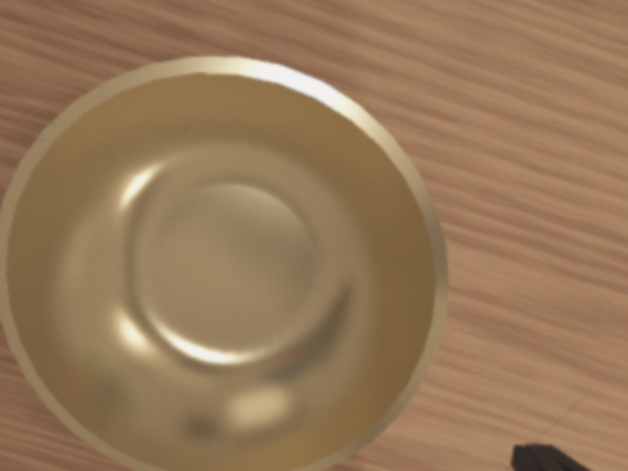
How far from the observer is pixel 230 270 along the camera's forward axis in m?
0.171

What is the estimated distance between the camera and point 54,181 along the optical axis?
147 mm

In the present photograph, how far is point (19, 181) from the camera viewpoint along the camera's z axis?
0.140 m

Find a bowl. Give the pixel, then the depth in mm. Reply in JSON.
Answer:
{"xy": [221, 272], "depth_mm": 171}

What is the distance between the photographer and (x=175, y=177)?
0.539ft

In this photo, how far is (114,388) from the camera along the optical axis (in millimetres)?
165

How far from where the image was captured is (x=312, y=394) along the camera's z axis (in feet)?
0.558

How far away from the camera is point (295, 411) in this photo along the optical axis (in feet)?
0.556
